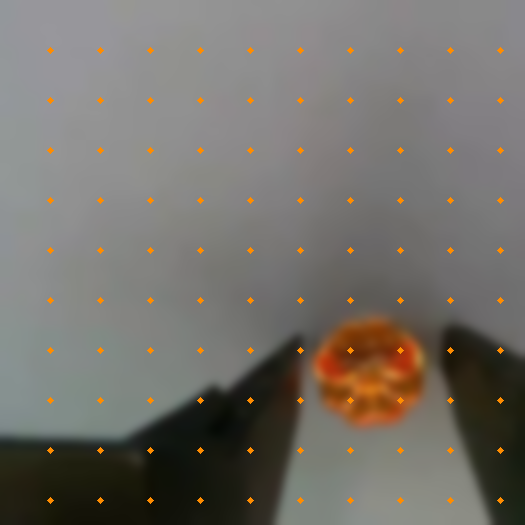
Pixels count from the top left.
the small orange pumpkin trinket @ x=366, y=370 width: 2 cm
